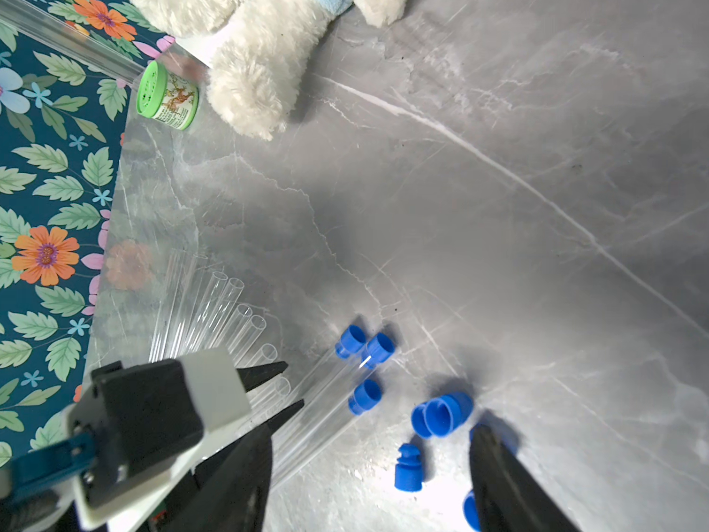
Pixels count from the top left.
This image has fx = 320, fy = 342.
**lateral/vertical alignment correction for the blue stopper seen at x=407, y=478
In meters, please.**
right 0.025 and down 0.088

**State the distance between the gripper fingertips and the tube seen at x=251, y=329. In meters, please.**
0.226

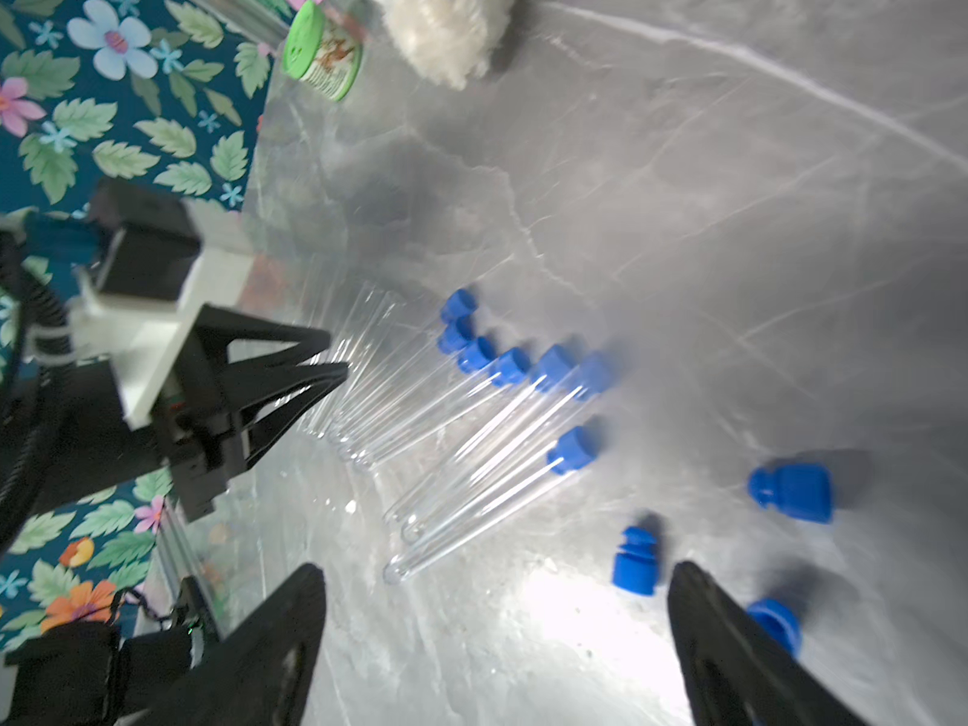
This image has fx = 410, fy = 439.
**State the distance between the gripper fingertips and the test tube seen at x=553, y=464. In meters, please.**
0.090

